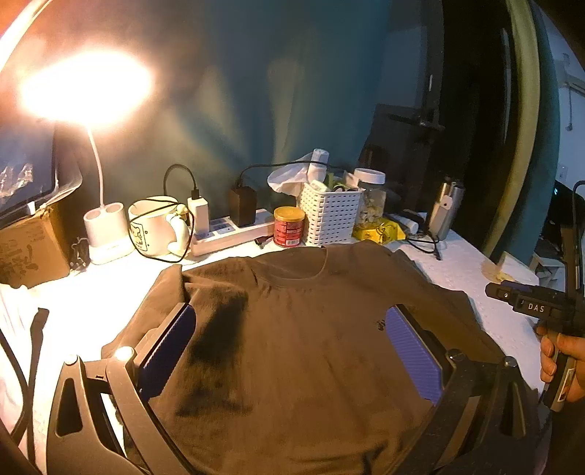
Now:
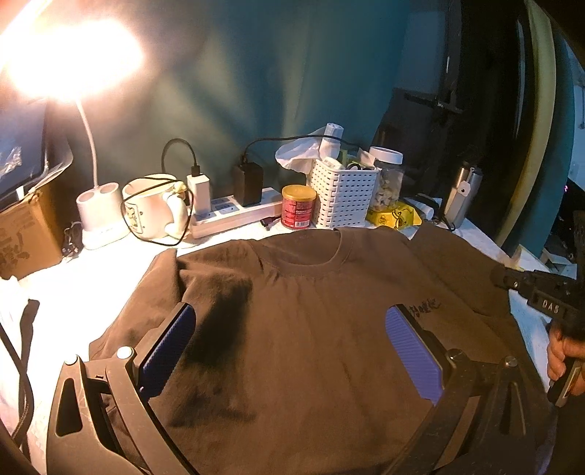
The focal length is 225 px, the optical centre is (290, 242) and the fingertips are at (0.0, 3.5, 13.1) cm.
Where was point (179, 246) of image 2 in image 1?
[182, 263]
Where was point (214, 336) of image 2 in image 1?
[216, 338]
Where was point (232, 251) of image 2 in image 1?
[229, 266]
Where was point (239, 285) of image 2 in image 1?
[236, 296]
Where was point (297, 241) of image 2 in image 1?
[288, 258]
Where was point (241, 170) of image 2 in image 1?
[236, 194]
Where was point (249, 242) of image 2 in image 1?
[244, 259]
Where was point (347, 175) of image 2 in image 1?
[332, 197]
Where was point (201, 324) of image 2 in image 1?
[204, 327]
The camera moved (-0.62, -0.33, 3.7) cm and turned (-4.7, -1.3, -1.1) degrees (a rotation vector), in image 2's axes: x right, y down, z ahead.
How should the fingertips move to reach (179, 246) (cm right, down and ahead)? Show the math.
In image 1: (182, 263)
Lens distortion: small
Without the rotation = (182, 263) rotated by (4.7, 1.3, 1.1) degrees = (188, 242)
Shift in x = 188 - 179 = 9 px, too small to triangulate
Depth ≈ 31.2 cm
Right of the camera ≈ -16.8 cm
Down from the camera ≈ 0.7 cm
From the fingertips = (right, down, depth) - fingertips = (-16.8, 0.7, 31.2) - (0.0, 3.5, 13.1) = (-16.8, -2.8, 18.1) cm
If I closed now, would that point be between the fingertips? no
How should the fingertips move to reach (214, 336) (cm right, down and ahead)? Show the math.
In image 1: (216, 338)
Lens distortion: too large to triangulate
Depth ≈ 17.8 cm
Right of the camera ≈ -6.6 cm
Down from the camera ≈ 8.3 cm
From the fingertips = (right, down, depth) - fingertips = (-6.6, 8.3, 17.8) - (0.0, 3.5, 13.1) = (-6.6, 4.8, 4.7) cm
If I closed now, would that point be between the fingertips? no
